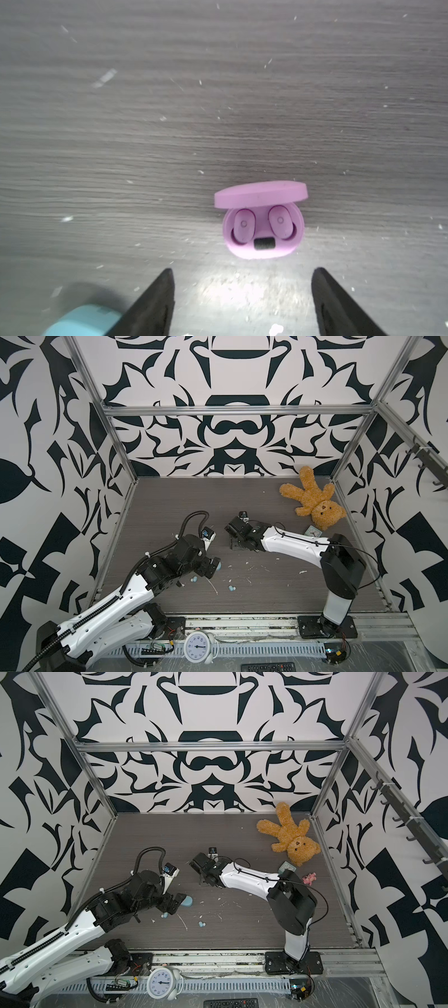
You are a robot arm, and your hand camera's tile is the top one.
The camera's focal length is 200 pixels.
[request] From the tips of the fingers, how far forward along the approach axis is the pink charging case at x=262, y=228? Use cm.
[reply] 4.2
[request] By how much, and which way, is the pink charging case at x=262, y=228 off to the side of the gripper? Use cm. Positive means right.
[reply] 0.9
